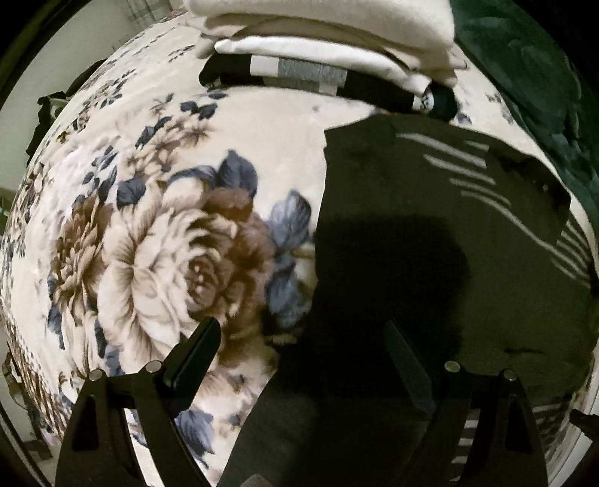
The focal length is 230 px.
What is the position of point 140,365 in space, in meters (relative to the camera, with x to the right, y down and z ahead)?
(-0.133, 0.092, 0.139)

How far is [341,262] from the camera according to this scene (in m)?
0.151

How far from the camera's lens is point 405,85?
0.166 meters

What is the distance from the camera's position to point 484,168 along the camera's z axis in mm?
160

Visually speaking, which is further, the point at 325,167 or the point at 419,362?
the point at 325,167

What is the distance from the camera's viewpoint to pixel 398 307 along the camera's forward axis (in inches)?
5.27

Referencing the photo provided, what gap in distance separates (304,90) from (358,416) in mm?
297

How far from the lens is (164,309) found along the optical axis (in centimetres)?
15.3

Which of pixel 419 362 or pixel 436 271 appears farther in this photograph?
pixel 436 271

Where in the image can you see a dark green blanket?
[531,86]

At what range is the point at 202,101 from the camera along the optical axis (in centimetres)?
20.4

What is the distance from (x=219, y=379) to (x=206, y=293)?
6.4 cm

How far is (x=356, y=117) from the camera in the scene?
0.196 m

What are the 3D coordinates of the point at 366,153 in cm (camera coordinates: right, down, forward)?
(5.4, -8.3, 17.2)

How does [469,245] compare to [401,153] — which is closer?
[469,245]

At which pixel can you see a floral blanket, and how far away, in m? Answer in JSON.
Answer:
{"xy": [157, 239], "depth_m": 0.166}

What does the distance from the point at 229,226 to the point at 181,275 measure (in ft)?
0.178

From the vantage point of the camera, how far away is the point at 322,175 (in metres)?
0.181

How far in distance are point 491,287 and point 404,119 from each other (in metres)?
0.166
